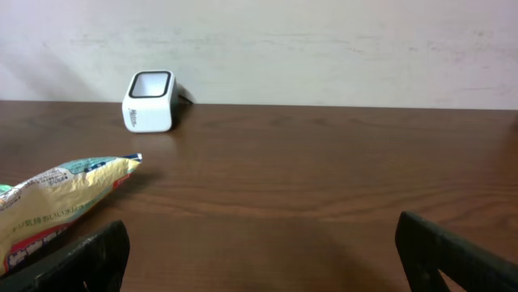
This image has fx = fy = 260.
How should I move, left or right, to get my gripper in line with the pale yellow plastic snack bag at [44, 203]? With respect to the fingers, the pale yellow plastic snack bag at [44, 203] is located on the left.
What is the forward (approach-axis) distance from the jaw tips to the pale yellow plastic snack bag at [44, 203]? Looking down the gripper's axis, the fingertips are behind the pale yellow plastic snack bag at [44, 203] by 12.9 cm.
